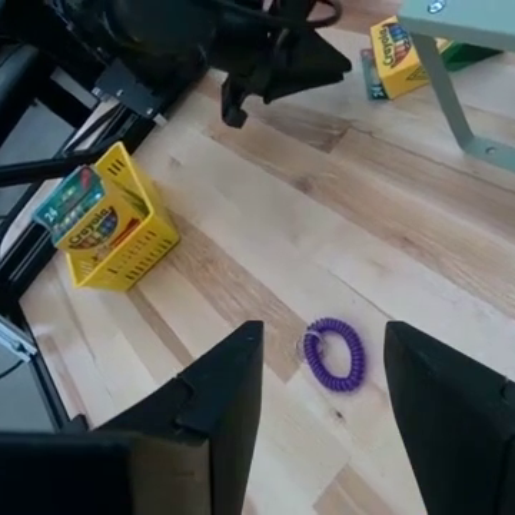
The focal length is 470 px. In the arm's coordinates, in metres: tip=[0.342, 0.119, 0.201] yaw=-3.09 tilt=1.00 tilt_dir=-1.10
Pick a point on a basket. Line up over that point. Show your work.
Basket: at (113, 273)
Going straight down, the gripper lands at: (500, 445)
Gap right in the picture ≈ -0.325 m
Gap up in the picture ≈ 0.184 m
Picture right, in the arm's axes = (cos(yaw), sin(yaw)) = (cos(-3.09), sin(-3.09)) = (-0.999, -0.052)
Picture up, in the arm's axes = (-sin(yaw), cos(yaw)) = (0.052, -0.999)
Move = gap right × picture right + gap up × picture up = -0.325 × (-0.999, -0.052) + 0.184 × (0.052, -0.999) = (0.334, -0.167) m
Goal = tip + move = (0.342, 0.119) + (0.334, -0.167) = (0.676, -0.048) m
Length of the move = √(0.334² + (-0.167)²) = 0.373 m
Lined up before the move (within 0.02 m)? 0.373 ≥ 0.02, so no
